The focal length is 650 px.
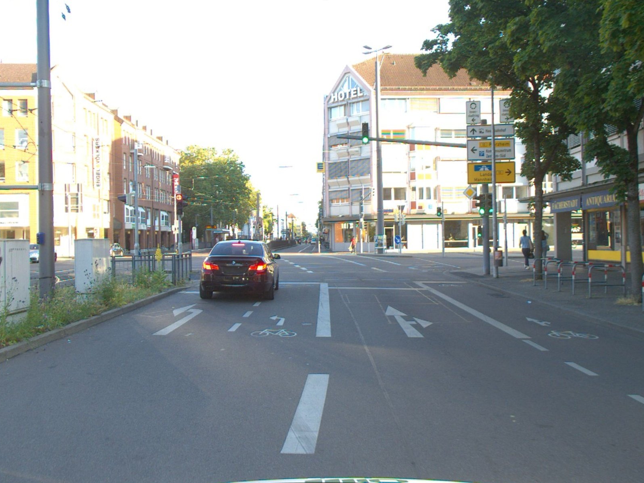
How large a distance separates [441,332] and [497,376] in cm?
351

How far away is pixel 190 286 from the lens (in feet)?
66.3

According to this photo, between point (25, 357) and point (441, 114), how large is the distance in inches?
2575

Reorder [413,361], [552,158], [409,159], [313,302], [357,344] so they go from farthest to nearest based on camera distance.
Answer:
[409,159] → [552,158] → [313,302] → [357,344] → [413,361]

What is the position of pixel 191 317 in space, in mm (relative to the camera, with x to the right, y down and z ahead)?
(-2609, 1449, 13015)

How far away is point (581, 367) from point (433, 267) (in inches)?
990

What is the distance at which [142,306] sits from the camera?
14.7 m

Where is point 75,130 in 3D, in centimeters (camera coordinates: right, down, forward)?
(-2702, -1161, 7133)

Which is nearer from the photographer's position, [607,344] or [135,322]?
[607,344]

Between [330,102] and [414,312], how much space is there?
6177cm

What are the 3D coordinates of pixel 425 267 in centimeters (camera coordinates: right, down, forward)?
(536, 125, 3367)

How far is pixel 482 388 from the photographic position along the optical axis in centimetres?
713

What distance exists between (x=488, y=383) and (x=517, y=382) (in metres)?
0.35

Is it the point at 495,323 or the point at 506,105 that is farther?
the point at 506,105

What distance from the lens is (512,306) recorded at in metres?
15.8

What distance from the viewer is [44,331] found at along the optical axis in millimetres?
10236

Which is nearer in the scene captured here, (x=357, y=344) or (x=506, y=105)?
(x=357, y=344)

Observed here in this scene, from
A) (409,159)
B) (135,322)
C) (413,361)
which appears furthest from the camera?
(409,159)

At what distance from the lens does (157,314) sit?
13.4 metres

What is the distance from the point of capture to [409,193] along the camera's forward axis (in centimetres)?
7039

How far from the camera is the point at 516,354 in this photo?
931 centimetres

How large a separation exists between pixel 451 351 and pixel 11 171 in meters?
68.1

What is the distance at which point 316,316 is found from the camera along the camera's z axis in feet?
43.7
